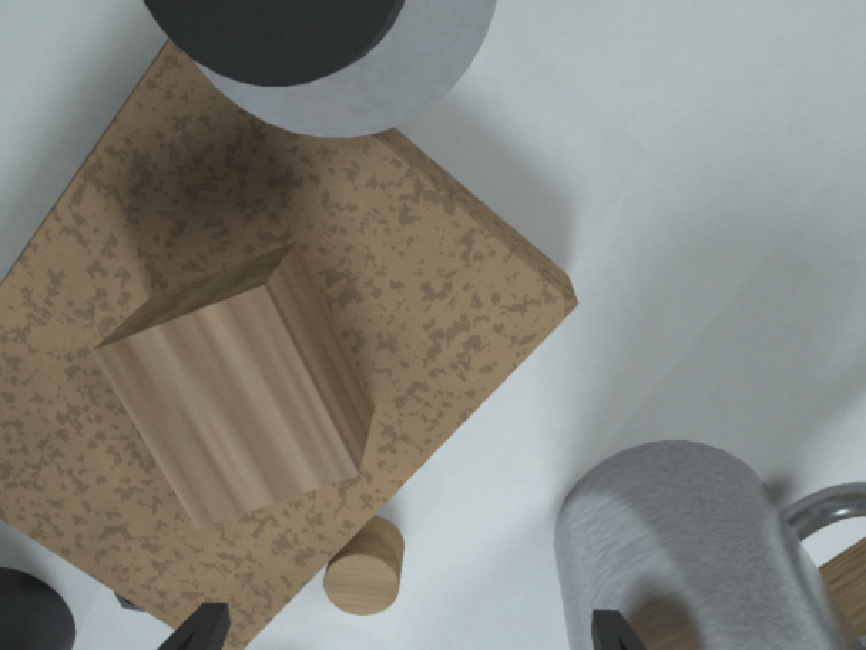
Please report the distance between the fingertips and the cylinder.

117 mm

Does the mug @ (708, 553) appear on the right-hand side relative to the gripper? True or false?

true

What's the sideways correction so the jaws line up with the block @ (241, 387)?

left: 42 mm

In this wrist-cam shot, is the box @ (200, 214) on the left or the right side of the fingers?

left

Is the tool tip left of point (202, 416)? True or false?

false

Camera distance of the block @ (241, 387)?

182 mm

Which horizontal and vertical shift centers the end effector on the bottle?

left: 6 mm; up: 93 mm

